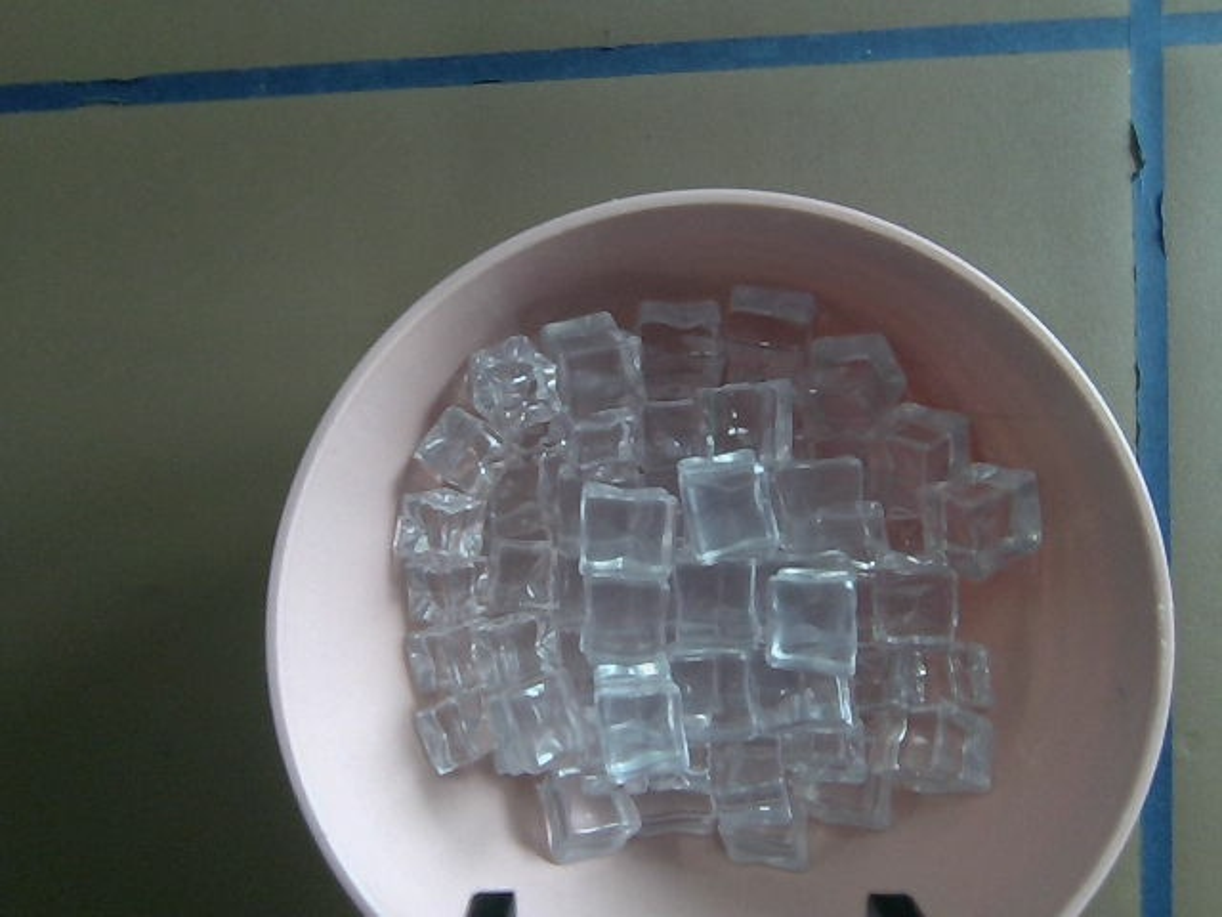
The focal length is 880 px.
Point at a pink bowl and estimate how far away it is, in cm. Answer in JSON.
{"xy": [1075, 621], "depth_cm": 21.9}
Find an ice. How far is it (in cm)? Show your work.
Position in the image: (978, 516)
Edge pixels: (976, 464), (987, 576)
Size in pixels = sqrt((987 - 976)^2 + (576 - 464)^2) = 113 px
True size: about 3.0 cm
Distance = focal length * true size / size in pixels = 880 * 3.0 / 113 = 23.4 cm
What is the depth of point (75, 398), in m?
0.307
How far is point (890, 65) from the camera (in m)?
0.287
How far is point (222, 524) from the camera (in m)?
0.305
